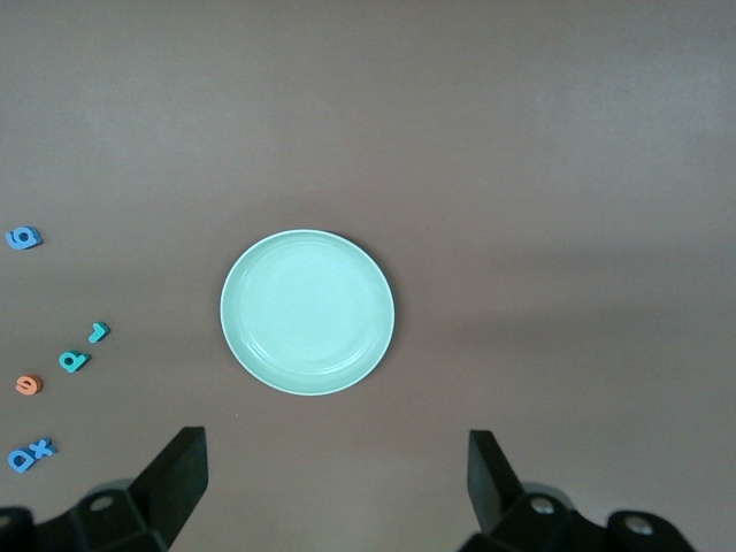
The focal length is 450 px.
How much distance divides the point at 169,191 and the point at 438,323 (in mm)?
347

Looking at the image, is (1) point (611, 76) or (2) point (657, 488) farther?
(2) point (657, 488)

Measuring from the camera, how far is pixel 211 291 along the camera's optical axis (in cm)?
53.0

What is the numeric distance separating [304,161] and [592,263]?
34.9 centimetres

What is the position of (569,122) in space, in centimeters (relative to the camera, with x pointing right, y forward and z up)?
(21.4, 47.6, 16.7)

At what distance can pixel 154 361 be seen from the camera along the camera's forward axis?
55.3 centimetres

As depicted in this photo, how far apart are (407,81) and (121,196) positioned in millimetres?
347

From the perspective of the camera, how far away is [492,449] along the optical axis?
0.432 feet

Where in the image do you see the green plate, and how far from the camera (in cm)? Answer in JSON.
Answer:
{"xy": [306, 311], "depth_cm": 52.8}

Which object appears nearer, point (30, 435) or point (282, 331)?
point (282, 331)

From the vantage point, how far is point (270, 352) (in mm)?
539

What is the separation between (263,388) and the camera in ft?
1.829

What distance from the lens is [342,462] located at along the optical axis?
579mm

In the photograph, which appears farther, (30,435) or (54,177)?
(30,435)

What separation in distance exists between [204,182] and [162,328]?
187 millimetres

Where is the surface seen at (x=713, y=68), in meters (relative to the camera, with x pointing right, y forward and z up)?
(0.357, 0.461, 0.218)

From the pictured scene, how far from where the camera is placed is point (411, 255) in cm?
51.4

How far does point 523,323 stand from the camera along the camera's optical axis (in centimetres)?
52.9
